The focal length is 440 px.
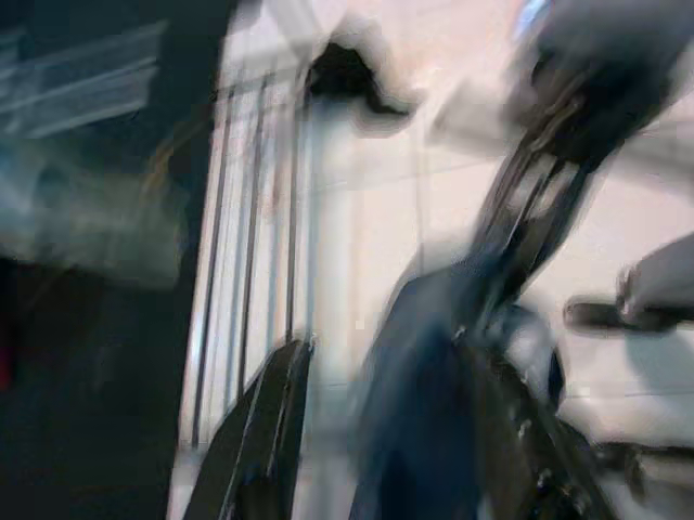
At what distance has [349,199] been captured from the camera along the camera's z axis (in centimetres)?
109.3

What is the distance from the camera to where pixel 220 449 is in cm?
7.2

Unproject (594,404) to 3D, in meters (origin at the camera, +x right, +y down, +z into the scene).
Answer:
(0.470, 0.280, 0.857)

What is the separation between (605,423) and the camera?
84.5 centimetres

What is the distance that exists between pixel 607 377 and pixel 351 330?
0.526 metres

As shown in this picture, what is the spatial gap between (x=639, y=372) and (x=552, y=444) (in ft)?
3.108

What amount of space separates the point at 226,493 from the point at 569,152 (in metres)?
0.158

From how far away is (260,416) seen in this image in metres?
0.076

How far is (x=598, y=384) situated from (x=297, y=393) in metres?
0.944

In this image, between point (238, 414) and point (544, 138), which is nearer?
point (238, 414)

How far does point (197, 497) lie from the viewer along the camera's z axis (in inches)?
2.60

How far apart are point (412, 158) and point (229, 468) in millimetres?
1060

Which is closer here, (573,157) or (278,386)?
(278,386)

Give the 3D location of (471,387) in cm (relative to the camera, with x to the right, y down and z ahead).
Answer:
(2.5, 2.7, 9.6)

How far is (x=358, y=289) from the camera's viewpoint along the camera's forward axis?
1024 millimetres

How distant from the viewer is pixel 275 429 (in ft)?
0.244

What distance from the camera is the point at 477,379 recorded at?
9.4 cm

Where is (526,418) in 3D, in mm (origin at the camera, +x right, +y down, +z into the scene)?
(31, 28, 79)

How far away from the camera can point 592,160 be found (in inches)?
6.69

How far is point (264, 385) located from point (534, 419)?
0.164 feet
